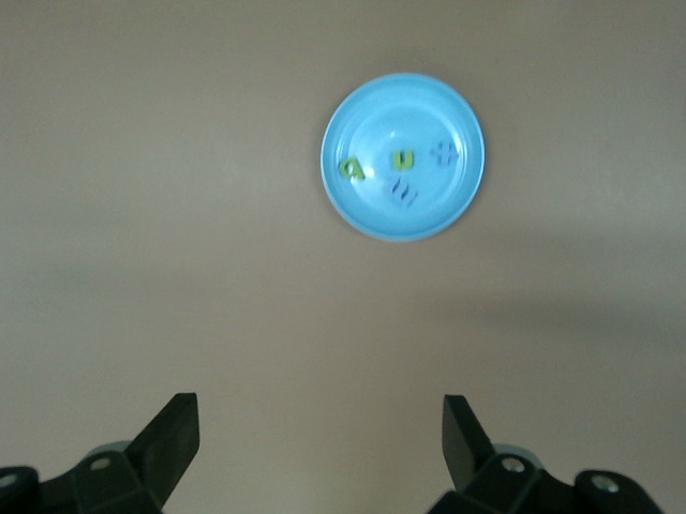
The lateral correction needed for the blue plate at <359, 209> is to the right.
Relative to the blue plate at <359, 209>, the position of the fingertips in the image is lower.
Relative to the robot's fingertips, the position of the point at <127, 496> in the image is lower.
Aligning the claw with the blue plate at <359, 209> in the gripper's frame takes 27 mm to the right and 97 mm up.
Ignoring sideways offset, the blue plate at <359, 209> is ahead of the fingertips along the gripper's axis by 384 mm.
